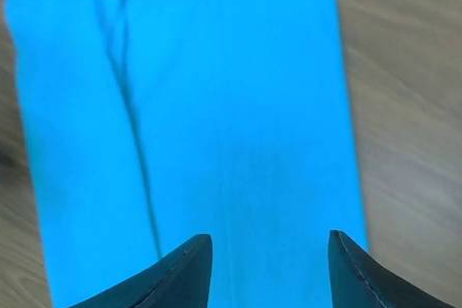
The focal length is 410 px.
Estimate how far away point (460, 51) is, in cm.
26.2
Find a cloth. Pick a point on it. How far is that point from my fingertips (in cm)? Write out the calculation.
Where the fingertips would meet: at (269, 242), depth ≈ 14.9 cm
Cloth: at (182, 79), depth ≈ 28.6 cm
Forward = object depth - fingertip depth = 28.6 - 14.9 = 13.7 cm
Right of the fingertips ≈ -6.6 cm
Down from the fingertips ≈ -9.7 cm
Total distance = sqrt(forward^2 + right^2 + down^2) = sqrt(13.7^2 + (-6.6)^2 + (-9.7)^2) = 18.0 cm
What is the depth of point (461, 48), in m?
0.262
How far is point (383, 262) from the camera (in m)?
0.276
